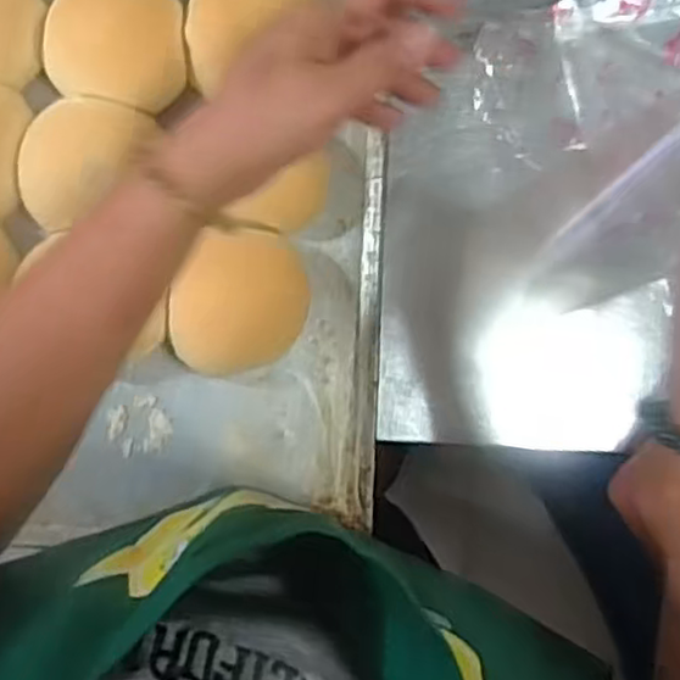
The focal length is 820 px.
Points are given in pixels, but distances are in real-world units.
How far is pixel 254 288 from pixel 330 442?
106 millimetres

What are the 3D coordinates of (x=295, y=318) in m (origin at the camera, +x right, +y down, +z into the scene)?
(-0.027, -0.015, 0.475)

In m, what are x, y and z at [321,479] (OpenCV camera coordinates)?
(-0.013, 0.078, 0.505)

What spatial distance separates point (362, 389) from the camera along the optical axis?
0.508 meters

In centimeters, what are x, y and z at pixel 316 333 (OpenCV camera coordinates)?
(-1.6, -0.7, 50.7)

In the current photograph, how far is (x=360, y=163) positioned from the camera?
0.504 meters

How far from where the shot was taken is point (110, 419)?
1.612 feet

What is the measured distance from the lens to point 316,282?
0.505m

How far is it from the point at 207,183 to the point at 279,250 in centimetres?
13.4

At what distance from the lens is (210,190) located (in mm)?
336

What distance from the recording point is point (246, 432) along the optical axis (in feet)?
1.660

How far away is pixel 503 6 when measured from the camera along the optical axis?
0.515 metres

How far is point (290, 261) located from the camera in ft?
1.535

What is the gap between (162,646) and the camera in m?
0.257
